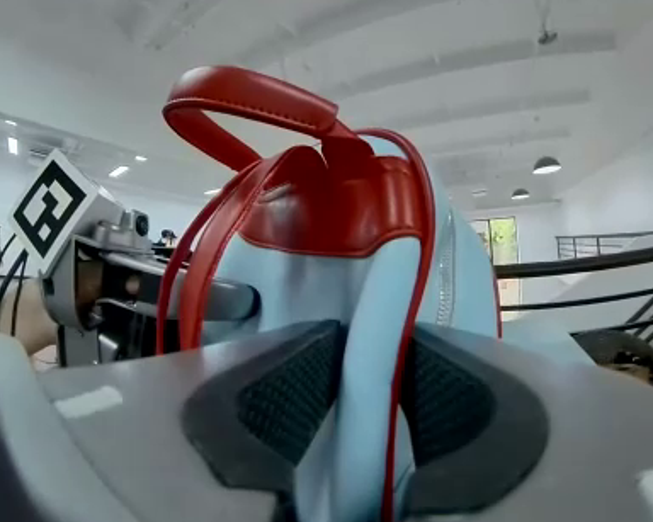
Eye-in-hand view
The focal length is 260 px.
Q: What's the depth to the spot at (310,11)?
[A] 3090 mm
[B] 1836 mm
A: [B] 1836 mm
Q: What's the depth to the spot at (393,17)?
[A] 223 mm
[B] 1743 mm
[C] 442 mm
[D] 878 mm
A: [B] 1743 mm
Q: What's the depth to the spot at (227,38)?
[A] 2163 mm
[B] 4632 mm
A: [A] 2163 mm
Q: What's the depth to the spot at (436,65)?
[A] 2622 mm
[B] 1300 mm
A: [A] 2622 mm
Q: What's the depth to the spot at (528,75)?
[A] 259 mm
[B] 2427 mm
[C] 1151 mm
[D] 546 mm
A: [B] 2427 mm
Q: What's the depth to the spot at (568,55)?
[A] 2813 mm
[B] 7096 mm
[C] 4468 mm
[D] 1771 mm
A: [D] 1771 mm
